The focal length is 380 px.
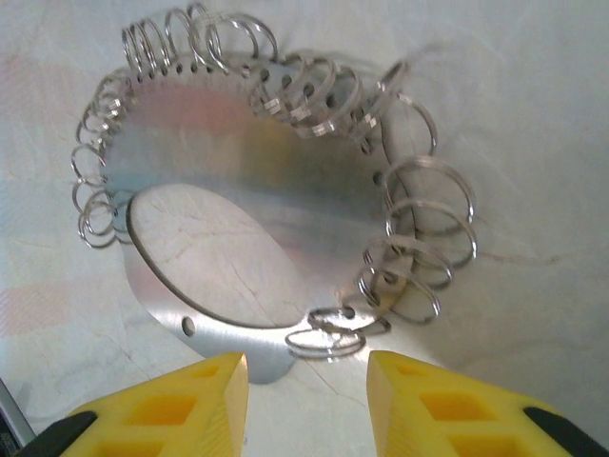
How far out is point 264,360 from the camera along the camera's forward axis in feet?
0.452

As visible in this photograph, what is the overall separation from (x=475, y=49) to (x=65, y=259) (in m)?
0.257

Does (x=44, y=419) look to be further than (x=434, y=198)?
Yes

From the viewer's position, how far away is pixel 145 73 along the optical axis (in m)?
0.166

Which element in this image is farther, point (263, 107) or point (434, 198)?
point (263, 107)

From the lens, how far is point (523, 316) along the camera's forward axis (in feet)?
0.280

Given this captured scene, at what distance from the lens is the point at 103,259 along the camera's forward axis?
0.209 m

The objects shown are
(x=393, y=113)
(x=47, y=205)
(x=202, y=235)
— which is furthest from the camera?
(x=47, y=205)

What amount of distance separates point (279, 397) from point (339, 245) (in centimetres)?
6.3

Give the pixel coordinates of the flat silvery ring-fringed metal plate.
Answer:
(285, 171)

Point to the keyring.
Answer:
(257, 162)

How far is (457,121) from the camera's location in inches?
3.56

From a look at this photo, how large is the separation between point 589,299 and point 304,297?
75mm

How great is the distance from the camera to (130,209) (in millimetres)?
186

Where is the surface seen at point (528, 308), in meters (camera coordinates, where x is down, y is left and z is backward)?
(0.018, -0.052, -0.085)

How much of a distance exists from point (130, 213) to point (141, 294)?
0.134 feet

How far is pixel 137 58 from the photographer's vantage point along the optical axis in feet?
0.552

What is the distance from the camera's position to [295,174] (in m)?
0.121

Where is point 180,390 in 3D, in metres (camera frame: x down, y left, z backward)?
(0.031, 0.023, -0.072)
